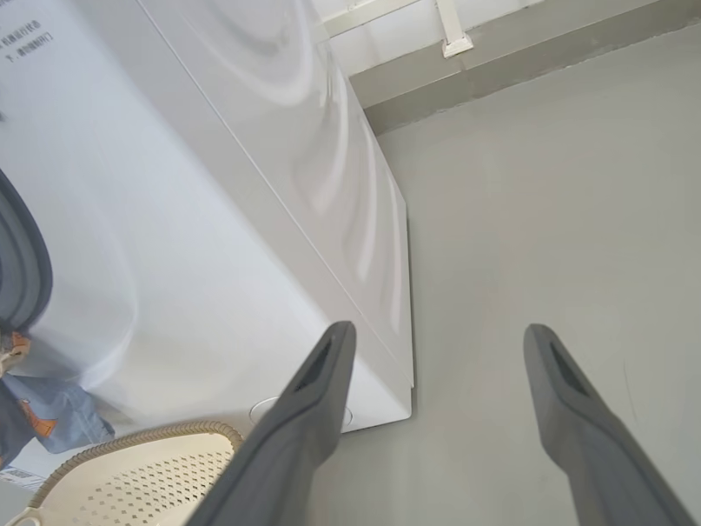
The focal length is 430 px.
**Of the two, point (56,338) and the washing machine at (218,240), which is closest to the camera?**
the washing machine at (218,240)

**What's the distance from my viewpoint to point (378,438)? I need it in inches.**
18.5 in

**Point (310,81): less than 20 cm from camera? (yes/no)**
no

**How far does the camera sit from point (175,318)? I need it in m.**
0.349 m

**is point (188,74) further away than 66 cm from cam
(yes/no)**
no

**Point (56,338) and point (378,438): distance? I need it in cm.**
31.6 cm

